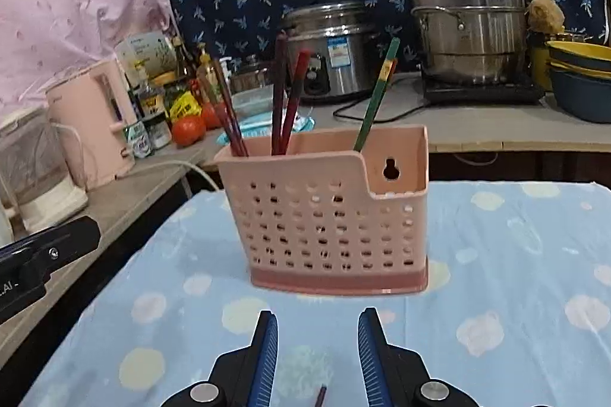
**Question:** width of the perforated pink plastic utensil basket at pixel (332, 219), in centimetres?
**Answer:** 17.7 centimetres

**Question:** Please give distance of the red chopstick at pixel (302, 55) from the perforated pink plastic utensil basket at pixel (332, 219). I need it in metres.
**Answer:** 0.138 metres

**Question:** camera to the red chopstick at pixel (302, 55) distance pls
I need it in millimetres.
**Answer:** 241 millimetres

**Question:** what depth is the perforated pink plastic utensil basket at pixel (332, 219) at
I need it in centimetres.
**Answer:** 31.5 centimetres

